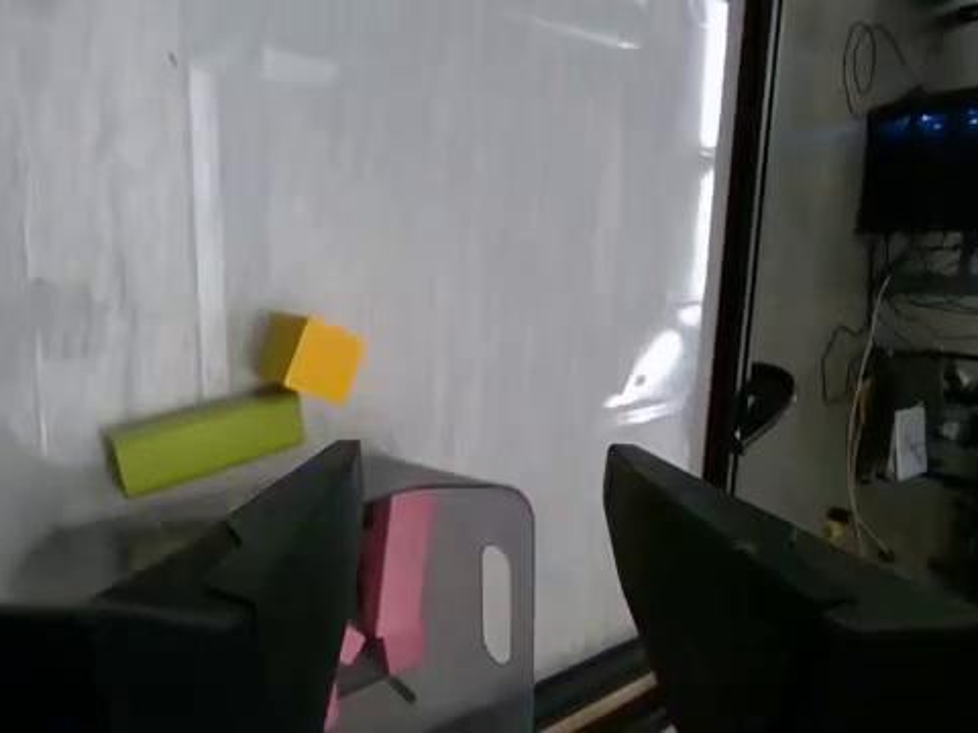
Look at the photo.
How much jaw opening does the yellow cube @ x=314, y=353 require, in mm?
32 mm.
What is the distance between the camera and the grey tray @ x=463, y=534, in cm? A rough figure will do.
37 cm.
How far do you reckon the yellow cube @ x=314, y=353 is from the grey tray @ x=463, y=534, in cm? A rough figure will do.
15 cm.
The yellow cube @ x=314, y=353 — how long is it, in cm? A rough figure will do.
4 cm.
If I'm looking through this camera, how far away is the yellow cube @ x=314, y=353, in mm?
273 mm.
